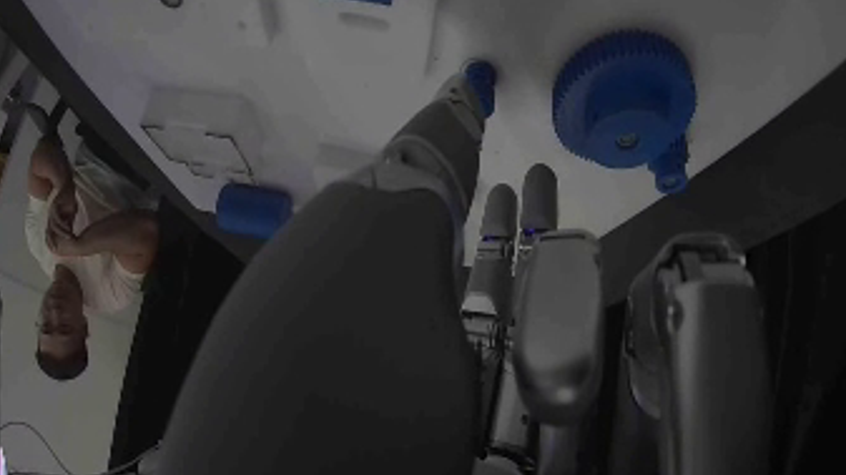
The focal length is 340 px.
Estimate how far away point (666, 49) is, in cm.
9.6
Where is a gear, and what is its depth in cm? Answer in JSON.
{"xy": [623, 96], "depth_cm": 10.8}
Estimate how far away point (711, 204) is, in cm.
16.4
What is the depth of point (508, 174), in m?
0.202
